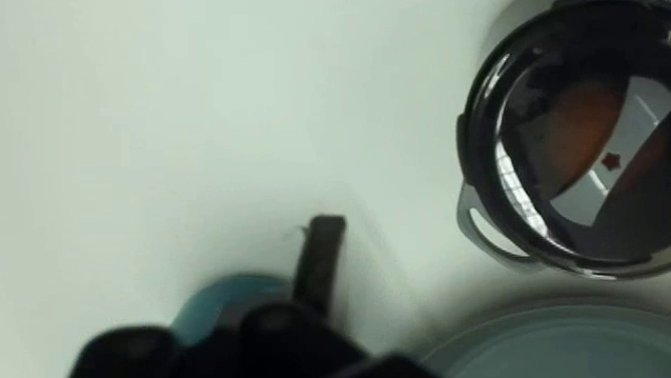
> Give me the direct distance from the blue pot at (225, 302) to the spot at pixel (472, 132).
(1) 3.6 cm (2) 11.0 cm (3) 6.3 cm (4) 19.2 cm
4
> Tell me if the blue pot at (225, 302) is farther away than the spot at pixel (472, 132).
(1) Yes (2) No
1
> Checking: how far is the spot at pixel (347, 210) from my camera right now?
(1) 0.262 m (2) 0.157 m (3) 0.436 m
3
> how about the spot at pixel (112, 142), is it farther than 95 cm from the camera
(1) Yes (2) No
2
